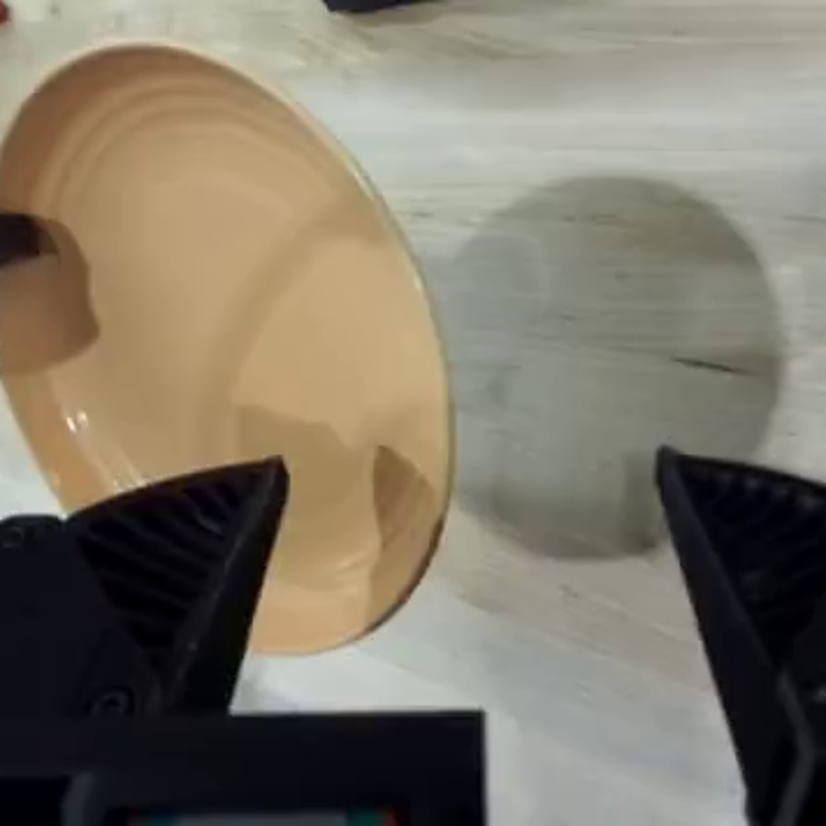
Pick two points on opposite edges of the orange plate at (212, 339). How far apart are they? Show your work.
Physical size ≈ 16.4 cm
Edge pixels: (74, 60), (361, 633)
Size in the image = √((361 − 74)² + (633 − 60)²) = 641 px
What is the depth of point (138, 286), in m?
0.261
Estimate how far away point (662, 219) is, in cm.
38.0
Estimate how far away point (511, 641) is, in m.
0.414
